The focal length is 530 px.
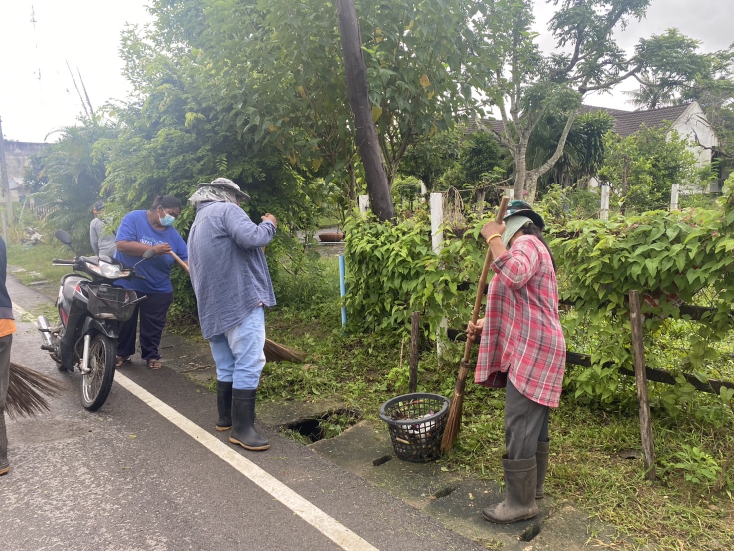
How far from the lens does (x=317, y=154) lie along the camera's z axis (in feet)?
22.3

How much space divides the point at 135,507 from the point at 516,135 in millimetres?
18766

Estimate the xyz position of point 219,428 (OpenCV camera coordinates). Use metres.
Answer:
(-1.15, 1.19, 4.16)

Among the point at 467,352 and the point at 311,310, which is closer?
the point at 467,352

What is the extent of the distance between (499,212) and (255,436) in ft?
7.63

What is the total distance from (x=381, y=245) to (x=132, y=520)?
3348mm

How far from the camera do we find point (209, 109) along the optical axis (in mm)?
7148

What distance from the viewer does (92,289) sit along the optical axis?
472cm

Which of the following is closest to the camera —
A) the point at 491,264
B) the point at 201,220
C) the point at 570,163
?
the point at 491,264

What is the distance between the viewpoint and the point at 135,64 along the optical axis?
8.66m

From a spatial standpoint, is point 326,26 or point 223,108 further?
point 223,108

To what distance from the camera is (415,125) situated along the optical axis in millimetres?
6566

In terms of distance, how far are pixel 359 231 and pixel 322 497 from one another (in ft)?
10.5

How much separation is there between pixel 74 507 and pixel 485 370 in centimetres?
254

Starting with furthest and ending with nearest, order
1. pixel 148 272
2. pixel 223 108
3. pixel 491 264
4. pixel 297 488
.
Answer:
pixel 223 108, pixel 148 272, pixel 297 488, pixel 491 264

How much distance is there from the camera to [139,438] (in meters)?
4.05

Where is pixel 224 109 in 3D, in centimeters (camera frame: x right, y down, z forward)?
(-184, -215, 690)

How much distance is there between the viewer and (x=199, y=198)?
13.2ft

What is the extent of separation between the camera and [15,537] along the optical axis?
2.86 m

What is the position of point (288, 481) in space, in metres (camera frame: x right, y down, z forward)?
(-0.49, 1.30, 3.37)

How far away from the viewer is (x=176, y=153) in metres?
7.15

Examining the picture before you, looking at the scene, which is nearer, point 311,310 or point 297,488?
point 297,488

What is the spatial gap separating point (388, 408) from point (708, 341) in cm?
212
